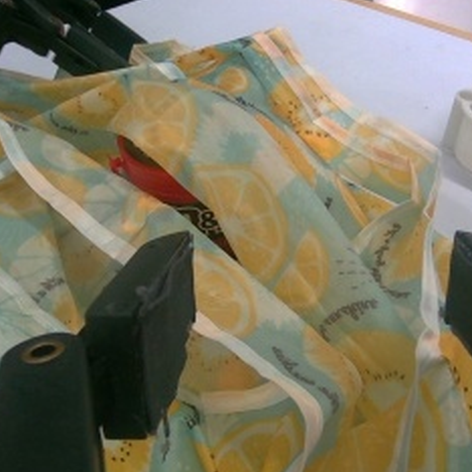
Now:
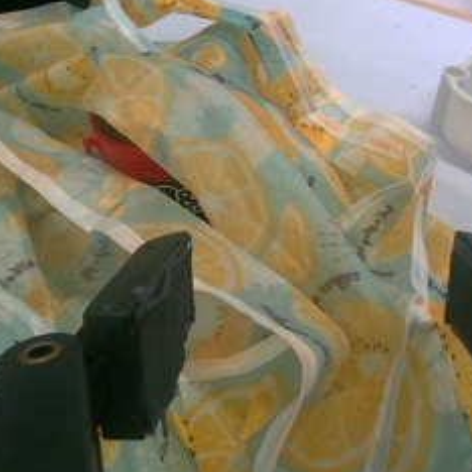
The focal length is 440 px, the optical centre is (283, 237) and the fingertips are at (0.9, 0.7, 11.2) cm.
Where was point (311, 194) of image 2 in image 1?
[330, 219]
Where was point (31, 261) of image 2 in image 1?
[61, 277]
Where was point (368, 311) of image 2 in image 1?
[382, 340]
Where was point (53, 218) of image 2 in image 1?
[75, 236]
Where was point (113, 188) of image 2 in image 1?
[136, 210]
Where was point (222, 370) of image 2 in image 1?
[246, 403]
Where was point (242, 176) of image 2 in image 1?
[262, 202]
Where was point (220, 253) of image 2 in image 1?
[235, 285]
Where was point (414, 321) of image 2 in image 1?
[425, 357]
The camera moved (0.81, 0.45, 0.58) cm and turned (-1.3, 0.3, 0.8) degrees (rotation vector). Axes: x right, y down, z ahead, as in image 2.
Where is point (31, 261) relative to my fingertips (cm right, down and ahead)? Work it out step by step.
Same point in image 1: (61, 277)
Lens distortion: small
With the camera's turn undone = (61, 277) rotated by (1.3, -0.3, -0.8) degrees = (59, 270)
Shift in x = 59 - 31 = 28 px
Pixels from centre = 59 - 283 = -224 px
Depth = (focal length · move right - pixels from centre · move ahead) / shift = (440 · 0.81 - (-224) · 0.58) / 28 = (356.4 - (-129.92)) / 28 = 486.32 / 28 = 17.4 cm
Right of the camera = (x - centre x) · depth / focal length = (31 - 283) · 17.4 / 440 = -10.0 cm
Down from the camera = (y - centre y) · depth / focal length = (261 - 237) · 17.4 / 440 = 0.9 cm
From the fingertips = (right, down, depth) - fingertips = (-10.0, 0.9, 17.4) - (0.9, 0.7, 11.2) = (-10.9, 0.2, 6.2) cm
If I closed now, would that point be between the fingertips? no
